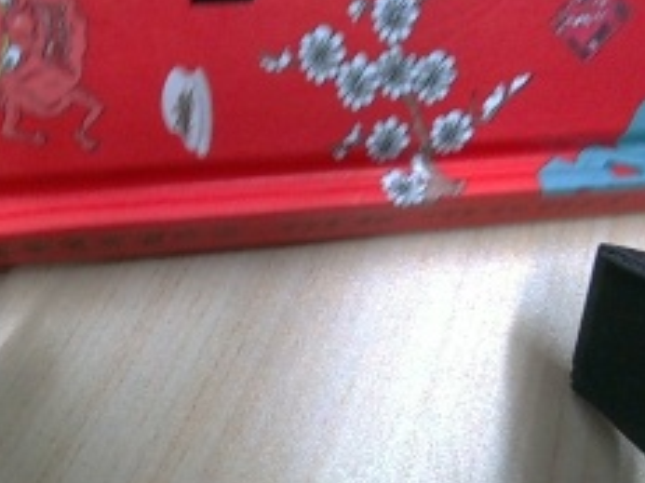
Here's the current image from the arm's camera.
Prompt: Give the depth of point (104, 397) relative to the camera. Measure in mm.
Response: 91 mm

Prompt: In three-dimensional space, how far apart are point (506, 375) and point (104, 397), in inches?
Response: 2.5 in

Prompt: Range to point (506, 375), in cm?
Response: 10.3 cm

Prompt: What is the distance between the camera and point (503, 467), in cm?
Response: 9.7 cm

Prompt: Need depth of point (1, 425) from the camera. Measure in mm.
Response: 87 mm

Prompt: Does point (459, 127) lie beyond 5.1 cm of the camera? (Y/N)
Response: Y

